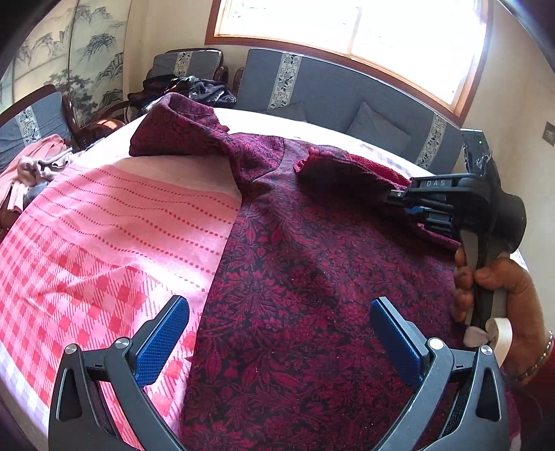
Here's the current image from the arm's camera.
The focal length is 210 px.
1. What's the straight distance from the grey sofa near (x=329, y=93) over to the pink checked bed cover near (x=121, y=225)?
Going straight from the grey sofa near (x=329, y=93) to the pink checked bed cover near (x=121, y=225) covers 1278 mm.
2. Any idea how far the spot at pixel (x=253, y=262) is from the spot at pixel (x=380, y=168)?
Measured point to point, the spot at pixel (x=253, y=262) and the spot at pixel (x=380, y=168) are 316 mm apart.
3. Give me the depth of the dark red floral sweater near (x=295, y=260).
From the look of it, the dark red floral sweater near (x=295, y=260) is 171 mm from the camera.
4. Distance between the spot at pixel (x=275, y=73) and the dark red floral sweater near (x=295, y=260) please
The spot at pixel (x=275, y=73) and the dark red floral sweater near (x=295, y=260) sit about 1305 mm from each other.
